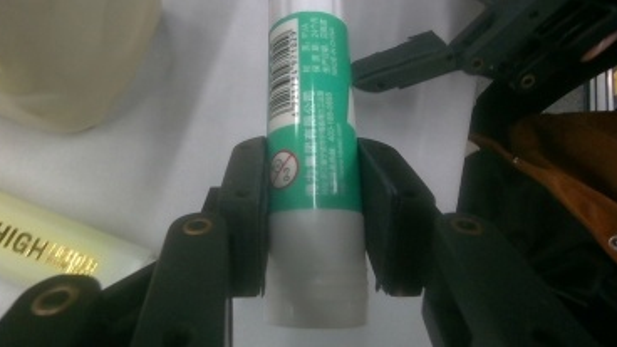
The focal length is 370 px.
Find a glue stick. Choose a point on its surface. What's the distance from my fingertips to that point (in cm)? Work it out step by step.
Where the fingertips would meet: pixel (307, 170), depth ~ 11.4 cm
Glue stick: pixel (317, 284), depth ~ 7.2 cm
Forward = object depth - fingertip depth = 7.2 - 11.4 = -4.2 cm
Right of the fingertips ~ -0.1 cm
Down from the fingertips ~ 2.0 cm
Total distance = sqrt(forward**2 + right**2 + down**2) = sqrt((-4.2)**2 + (-0.1)**2 + 2.0**2) = 4.7 cm
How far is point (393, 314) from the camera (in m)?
0.153
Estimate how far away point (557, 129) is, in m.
0.336
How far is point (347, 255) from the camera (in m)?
0.074
